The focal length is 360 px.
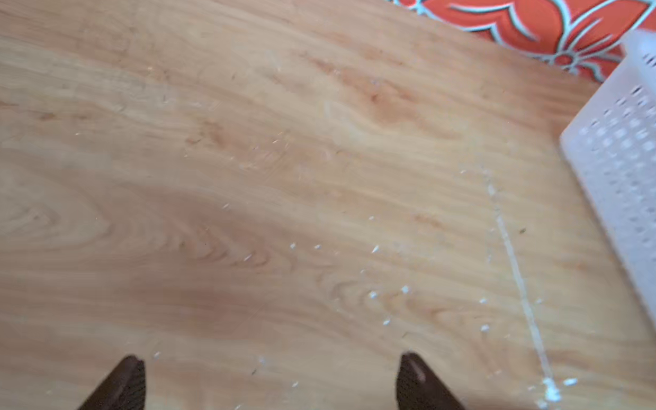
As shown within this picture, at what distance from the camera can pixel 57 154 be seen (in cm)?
20.5

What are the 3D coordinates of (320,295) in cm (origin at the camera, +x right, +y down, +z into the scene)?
(-0.7, 5.5, 24.4)

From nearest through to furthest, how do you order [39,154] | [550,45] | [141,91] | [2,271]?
[2,271]
[39,154]
[141,91]
[550,45]

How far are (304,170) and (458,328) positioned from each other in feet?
0.498

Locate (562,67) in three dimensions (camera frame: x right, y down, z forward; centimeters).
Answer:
(31.1, -17.7, 52.7)

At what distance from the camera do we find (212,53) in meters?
0.288

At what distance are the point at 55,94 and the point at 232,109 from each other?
0.417 ft

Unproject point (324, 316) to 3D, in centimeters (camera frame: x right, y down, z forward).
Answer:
(-0.4, 6.6, 24.1)

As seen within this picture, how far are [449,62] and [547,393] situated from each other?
30.1cm

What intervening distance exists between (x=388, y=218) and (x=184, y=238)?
15.6 centimetres

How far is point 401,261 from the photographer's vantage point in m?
0.282

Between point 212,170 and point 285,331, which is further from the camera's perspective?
point 212,170

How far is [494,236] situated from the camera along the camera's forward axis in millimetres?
330

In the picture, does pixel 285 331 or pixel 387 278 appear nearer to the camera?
pixel 285 331

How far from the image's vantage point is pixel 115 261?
198mm

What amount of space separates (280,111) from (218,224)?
10.9 centimetres

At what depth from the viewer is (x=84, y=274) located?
0.189 m

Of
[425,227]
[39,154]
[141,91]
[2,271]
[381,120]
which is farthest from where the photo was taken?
[381,120]

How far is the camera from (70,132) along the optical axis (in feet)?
0.702

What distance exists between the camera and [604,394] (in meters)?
0.307

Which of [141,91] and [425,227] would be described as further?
[425,227]

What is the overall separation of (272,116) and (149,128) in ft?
0.323

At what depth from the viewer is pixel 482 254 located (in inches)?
12.45
